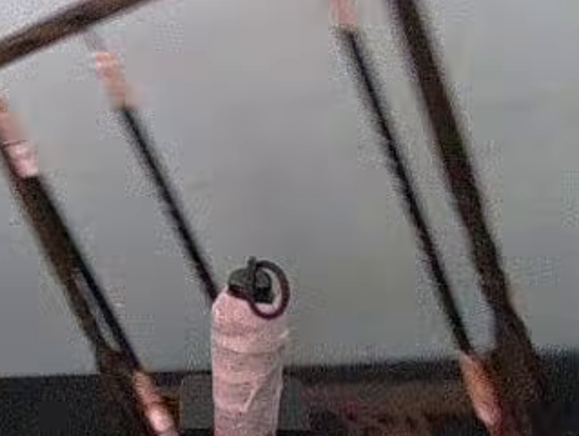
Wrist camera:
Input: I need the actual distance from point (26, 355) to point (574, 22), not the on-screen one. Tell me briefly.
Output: ~64.4 cm
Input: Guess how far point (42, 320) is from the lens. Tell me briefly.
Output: The depth is 73.8 cm.
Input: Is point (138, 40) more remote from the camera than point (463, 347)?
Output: yes
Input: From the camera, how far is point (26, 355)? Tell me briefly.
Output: The depth is 78.5 cm.
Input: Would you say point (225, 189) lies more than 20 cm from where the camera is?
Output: yes
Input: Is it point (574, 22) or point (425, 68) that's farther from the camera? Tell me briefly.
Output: My answer is point (574, 22).
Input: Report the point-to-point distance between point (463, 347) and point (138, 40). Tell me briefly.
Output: It comes to 32.5 cm.
